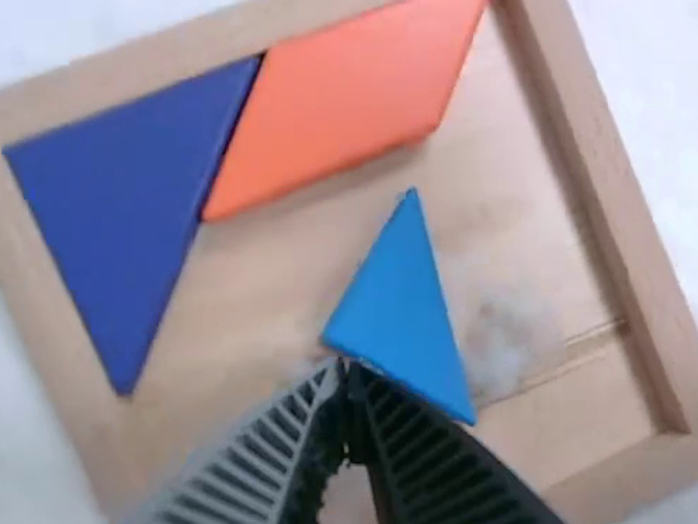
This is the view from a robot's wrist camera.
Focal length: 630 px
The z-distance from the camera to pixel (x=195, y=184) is 0.12m.
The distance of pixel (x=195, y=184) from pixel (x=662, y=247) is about 0.10m.
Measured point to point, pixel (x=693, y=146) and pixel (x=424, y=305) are 0.08m apart.
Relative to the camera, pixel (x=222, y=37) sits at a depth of 0.12m.
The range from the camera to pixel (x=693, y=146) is 0.14m.
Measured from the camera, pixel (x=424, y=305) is 0.13m away.
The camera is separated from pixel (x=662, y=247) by 0.13m.
